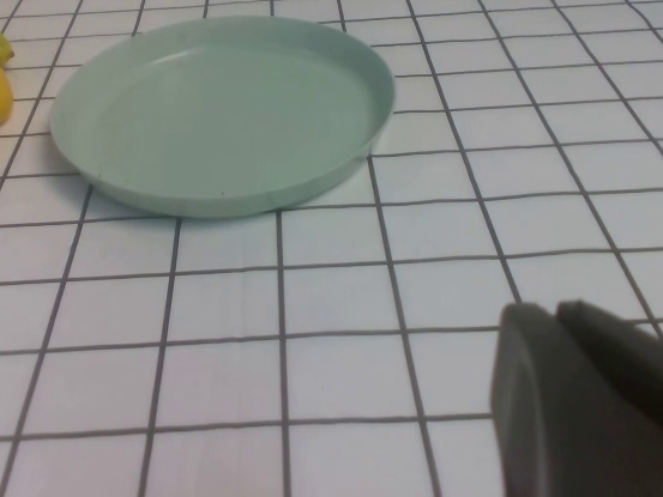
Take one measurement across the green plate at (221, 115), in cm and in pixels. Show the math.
True span ≈ 18.2 cm
Edge pixels: (50, 117), (390, 117)
Apparent span = 390 - 50 = 340 px
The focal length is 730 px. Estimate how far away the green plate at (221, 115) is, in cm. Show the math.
Distance = focal length × true span / apparent span = 730 × 18.2 / 340 = 39.1 cm
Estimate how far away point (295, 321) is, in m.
0.30
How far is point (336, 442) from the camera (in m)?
0.25
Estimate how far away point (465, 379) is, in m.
0.27
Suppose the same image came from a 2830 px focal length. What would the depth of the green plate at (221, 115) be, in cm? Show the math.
Distance = focal length × true span / apparent span = 2830 × 18.2 / 340 = 151.5 cm
